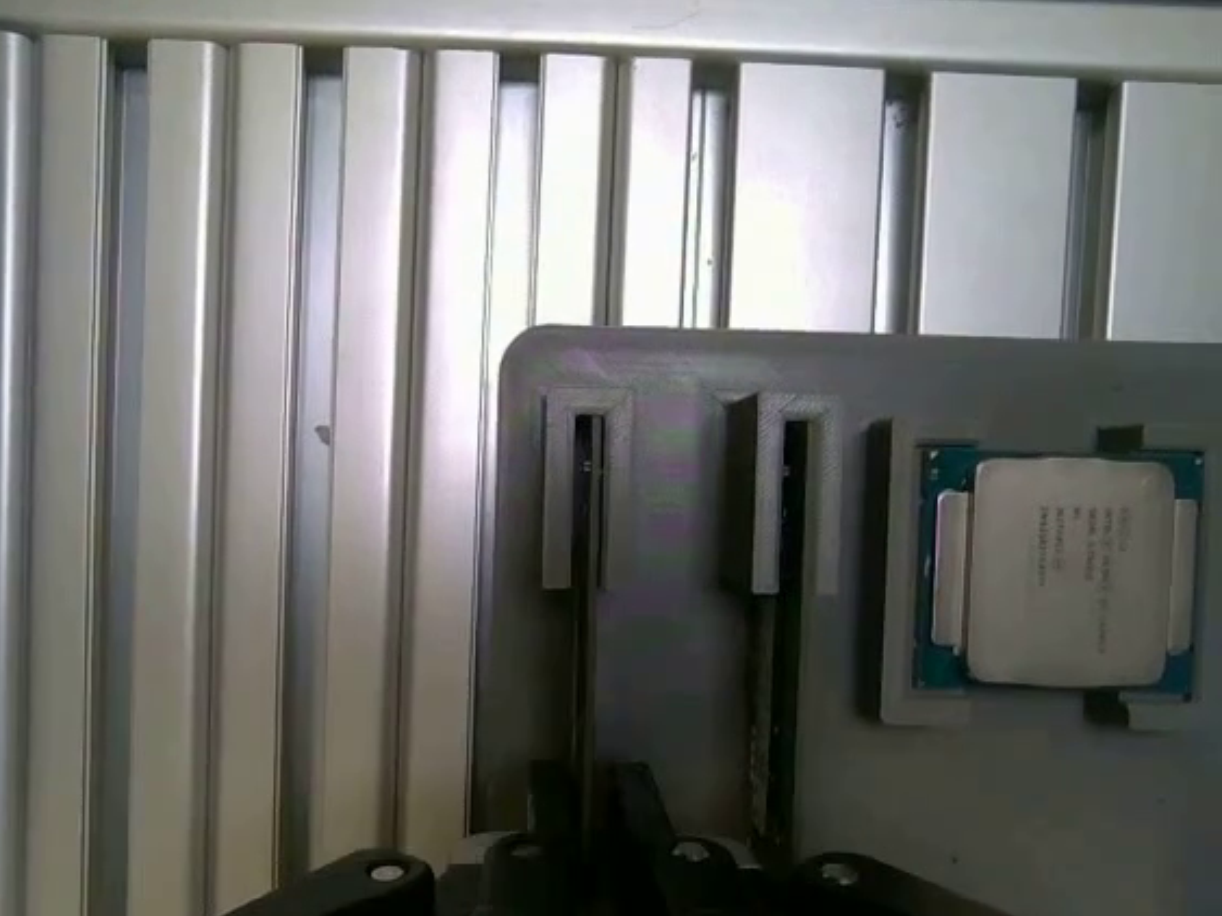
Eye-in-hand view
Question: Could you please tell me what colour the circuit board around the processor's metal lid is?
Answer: The board around the metal lid is blue-green.

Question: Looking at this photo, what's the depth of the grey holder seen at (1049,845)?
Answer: 171 millimeters

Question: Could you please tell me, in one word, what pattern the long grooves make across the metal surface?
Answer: Stripes

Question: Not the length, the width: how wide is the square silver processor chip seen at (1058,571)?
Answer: 39 millimeters

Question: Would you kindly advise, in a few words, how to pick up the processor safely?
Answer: Gently, by its edges

